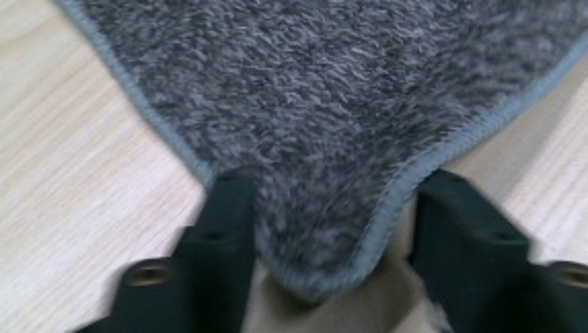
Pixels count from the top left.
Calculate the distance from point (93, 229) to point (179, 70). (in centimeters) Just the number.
5.6
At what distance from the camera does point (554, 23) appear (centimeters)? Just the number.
11.7
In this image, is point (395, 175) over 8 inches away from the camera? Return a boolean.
False
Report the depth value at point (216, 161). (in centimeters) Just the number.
12.8
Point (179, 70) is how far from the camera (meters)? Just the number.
0.145
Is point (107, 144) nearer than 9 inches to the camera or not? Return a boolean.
True
